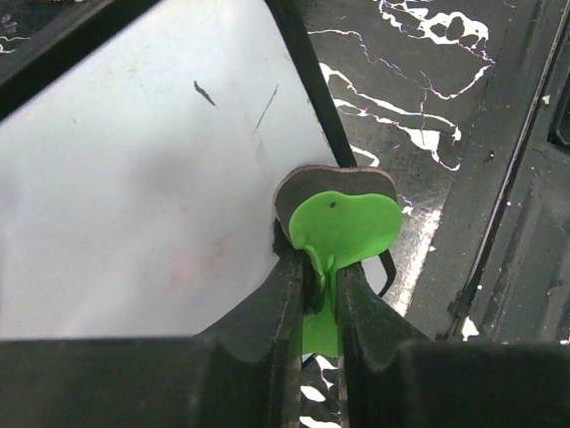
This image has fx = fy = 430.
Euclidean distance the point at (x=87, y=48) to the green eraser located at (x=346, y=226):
73 mm
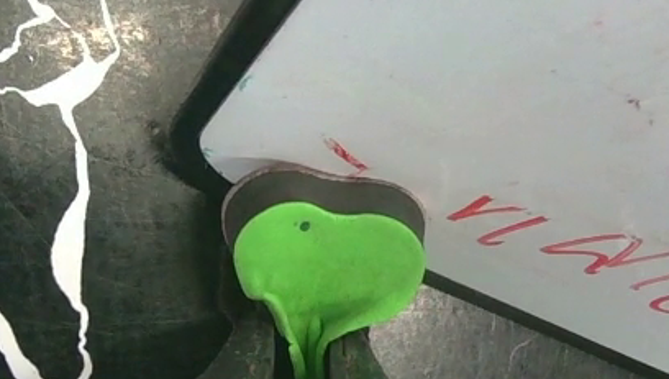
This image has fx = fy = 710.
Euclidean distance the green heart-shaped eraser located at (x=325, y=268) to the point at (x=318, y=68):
35 mm
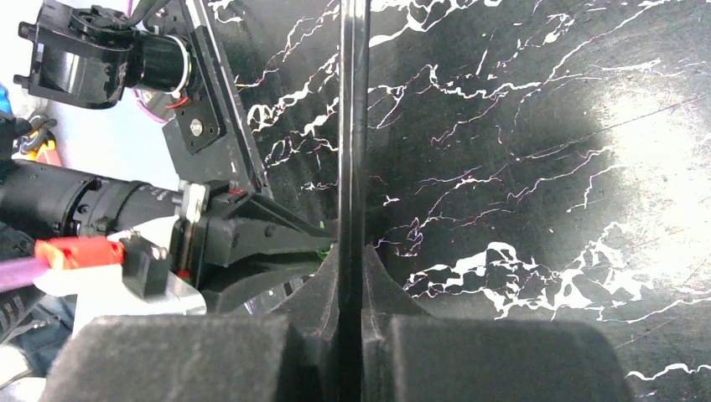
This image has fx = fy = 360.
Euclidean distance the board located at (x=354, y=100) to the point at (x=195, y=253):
143 mm
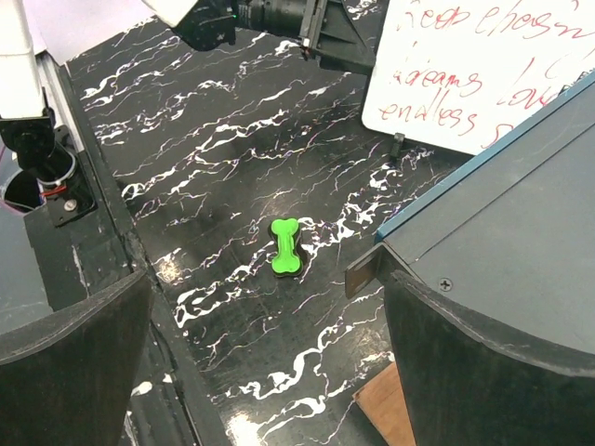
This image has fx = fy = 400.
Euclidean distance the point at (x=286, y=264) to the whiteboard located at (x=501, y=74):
337 mm
